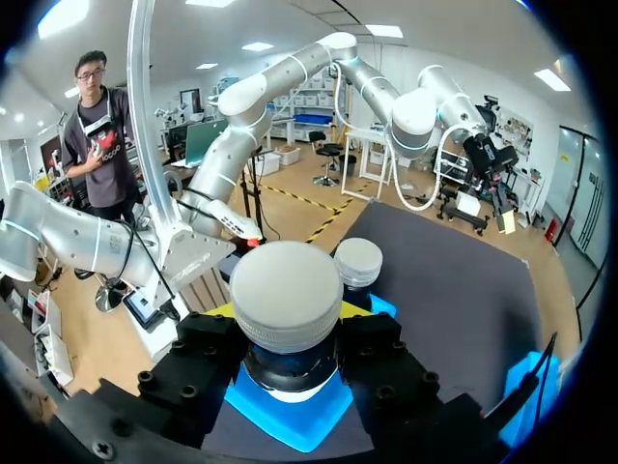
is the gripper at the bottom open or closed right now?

it's closed around a container with a pale lid.

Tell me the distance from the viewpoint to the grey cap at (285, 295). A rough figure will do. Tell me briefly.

7 cm.

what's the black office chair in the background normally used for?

it's normally used for sitting on.

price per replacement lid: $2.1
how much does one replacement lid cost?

$2.1 per lid

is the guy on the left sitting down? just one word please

no

